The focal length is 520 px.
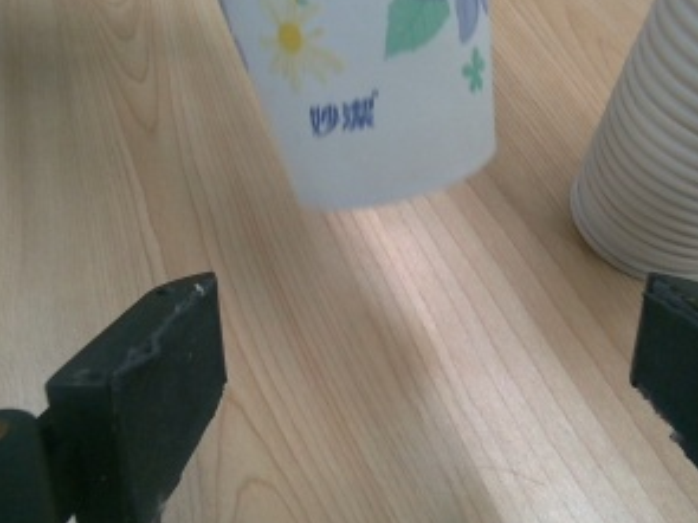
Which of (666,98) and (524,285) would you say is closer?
(666,98)

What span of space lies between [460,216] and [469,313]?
0.147ft

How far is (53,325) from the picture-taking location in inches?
7.85

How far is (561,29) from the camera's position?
0.274 m

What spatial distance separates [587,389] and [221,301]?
0.445 ft

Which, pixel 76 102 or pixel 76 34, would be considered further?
pixel 76 34

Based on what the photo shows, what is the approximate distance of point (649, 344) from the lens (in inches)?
3.47

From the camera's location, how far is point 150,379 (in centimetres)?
7.3

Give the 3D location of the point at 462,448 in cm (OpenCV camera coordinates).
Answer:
(3.7, 6.0, 16.2)

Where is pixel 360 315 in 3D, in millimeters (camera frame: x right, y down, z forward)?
(5, 20, 191)

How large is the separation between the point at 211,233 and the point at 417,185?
0.123 metres

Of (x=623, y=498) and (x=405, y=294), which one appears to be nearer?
(x=623, y=498)

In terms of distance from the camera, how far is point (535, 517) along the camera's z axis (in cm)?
15.0

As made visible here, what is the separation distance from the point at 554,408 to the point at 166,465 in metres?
0.133

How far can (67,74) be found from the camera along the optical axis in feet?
0.921

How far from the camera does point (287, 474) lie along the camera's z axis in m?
0.163

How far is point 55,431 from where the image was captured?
0.218 ft

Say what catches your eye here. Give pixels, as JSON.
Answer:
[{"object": "cup", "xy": [367, 86]}]
